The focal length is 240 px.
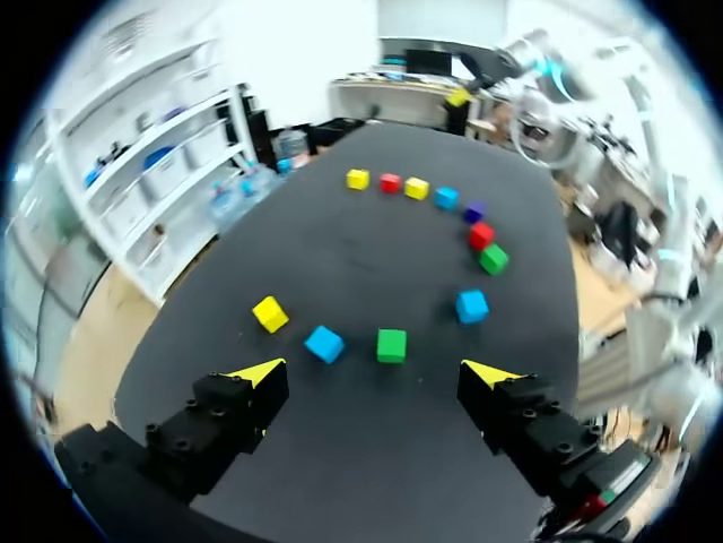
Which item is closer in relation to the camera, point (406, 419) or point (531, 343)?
point (406, 419)

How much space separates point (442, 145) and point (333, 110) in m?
2.740

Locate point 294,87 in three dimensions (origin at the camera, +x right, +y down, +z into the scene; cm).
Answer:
(-85.3, -206.7, 189.2)

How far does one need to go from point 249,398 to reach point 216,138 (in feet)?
5.577

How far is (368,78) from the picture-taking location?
2115 millimetres

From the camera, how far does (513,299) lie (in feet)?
1.018

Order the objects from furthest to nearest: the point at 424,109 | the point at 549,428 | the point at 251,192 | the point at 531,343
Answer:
the point at 424,109 → the point at 251,192 → the point at 531,343 → the point at 549,428

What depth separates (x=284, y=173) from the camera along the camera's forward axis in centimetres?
124.1

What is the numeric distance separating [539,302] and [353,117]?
355.5 cm

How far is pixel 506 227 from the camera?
15.95 inches

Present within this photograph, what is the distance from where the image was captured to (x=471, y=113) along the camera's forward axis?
1881mm

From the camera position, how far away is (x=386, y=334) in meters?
0.259

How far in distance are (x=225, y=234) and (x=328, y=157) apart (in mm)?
353

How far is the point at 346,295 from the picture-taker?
0.327 m

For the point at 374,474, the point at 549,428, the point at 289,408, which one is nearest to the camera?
the point at 549,428

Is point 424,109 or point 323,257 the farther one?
point 424,109

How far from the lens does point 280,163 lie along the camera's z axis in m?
1.182

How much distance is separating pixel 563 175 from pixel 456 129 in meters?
1.336

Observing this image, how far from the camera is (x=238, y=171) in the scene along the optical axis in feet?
4.647

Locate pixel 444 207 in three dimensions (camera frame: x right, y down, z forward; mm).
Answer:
(140, -134, 434)

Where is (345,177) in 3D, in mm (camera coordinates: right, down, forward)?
(-64, -235, 525)

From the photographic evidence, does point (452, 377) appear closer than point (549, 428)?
No

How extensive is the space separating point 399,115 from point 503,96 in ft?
4.980
